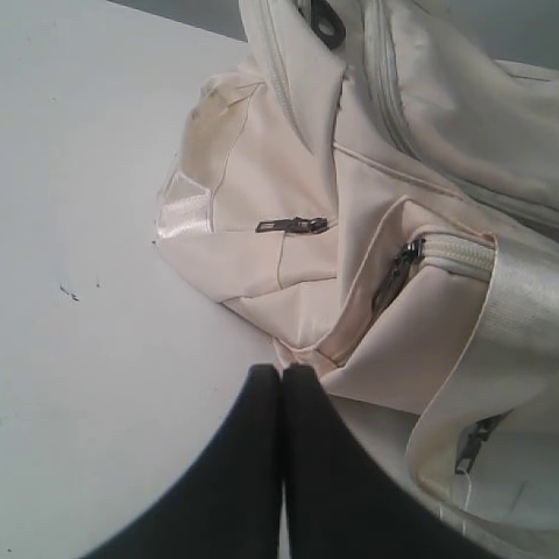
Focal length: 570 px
<question>Find the distance between the bag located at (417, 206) and the camera. (Unit: cm) Roughly is fine.</question>
<answer>That's 22cm.</answer>
<question>aim check on the bag, tolerance 4.4cm</question>
<answer>No</answer>
<question>How far apart are the jaw tips and the strap located at (531, 320) in cm? Roughly is fine.</question>
<answer>About 13cm straight-line.</answer>
